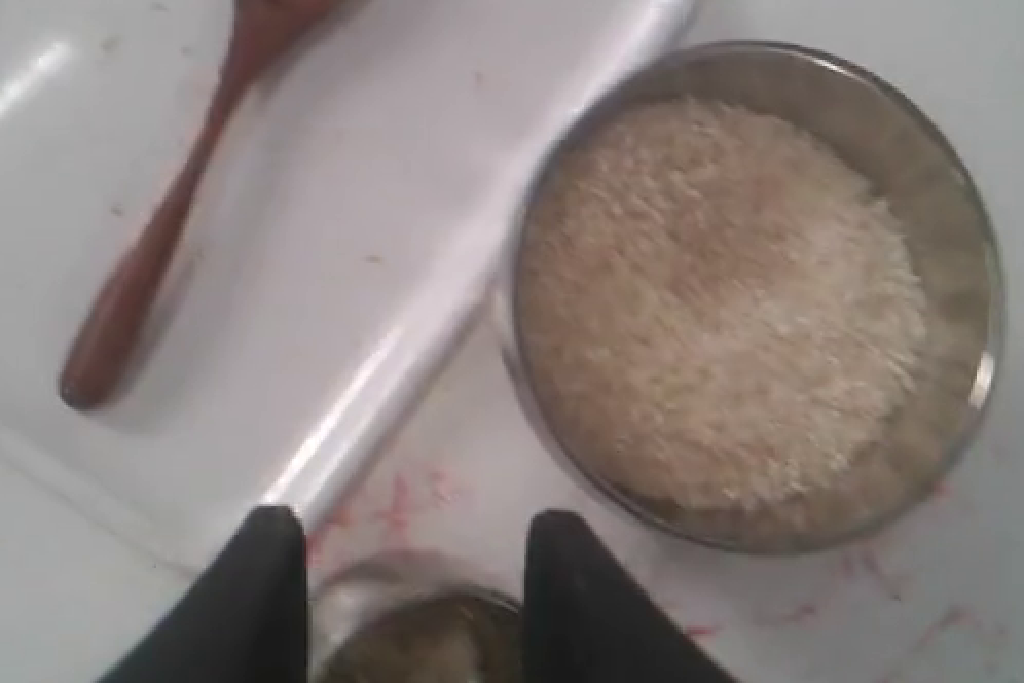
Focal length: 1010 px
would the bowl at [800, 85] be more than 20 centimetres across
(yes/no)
No
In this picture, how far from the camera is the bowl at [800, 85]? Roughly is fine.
Approx. 29 centimetres
